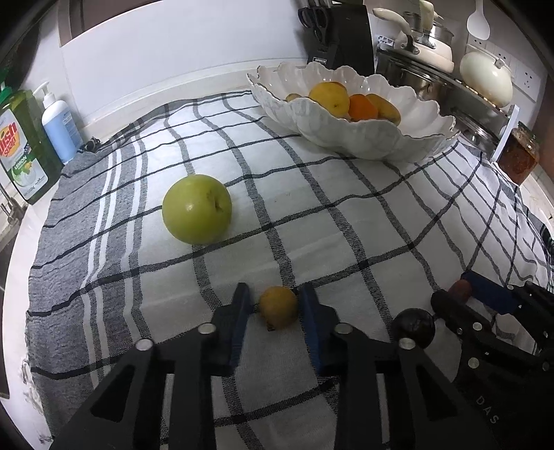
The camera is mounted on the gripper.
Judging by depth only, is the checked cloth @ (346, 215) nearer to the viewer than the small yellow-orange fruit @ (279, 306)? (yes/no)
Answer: no
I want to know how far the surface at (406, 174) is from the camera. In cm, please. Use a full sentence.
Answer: The estimated depth of the surface at (406, 174) from the camera is 20.3 centimeters.
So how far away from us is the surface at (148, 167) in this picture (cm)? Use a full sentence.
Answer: Looking through the camera, the surface at (148, 167) is about 21.2 centimeters away.
